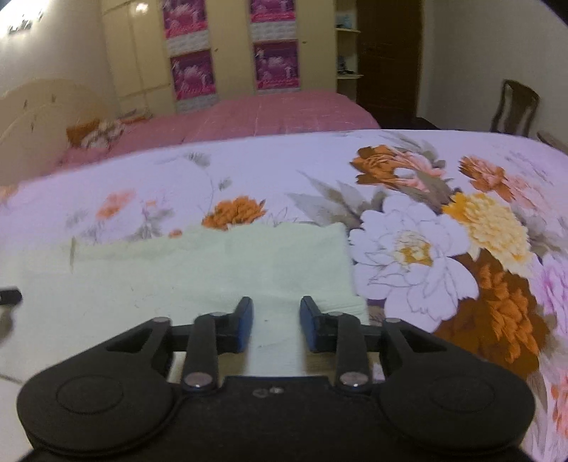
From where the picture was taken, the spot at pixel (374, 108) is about 262.4 cm away.
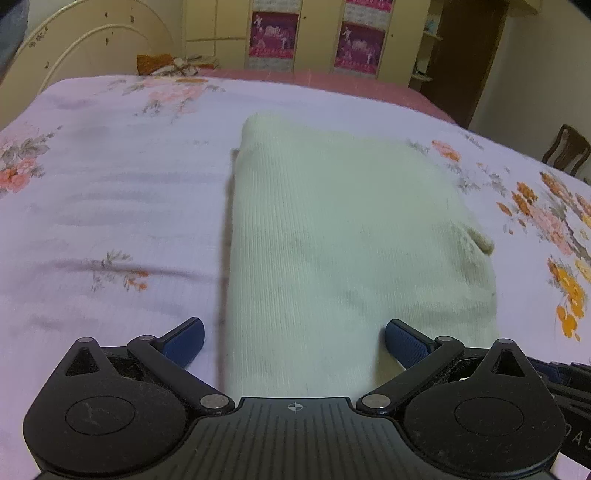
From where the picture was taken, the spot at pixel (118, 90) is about 31.0 cm away.
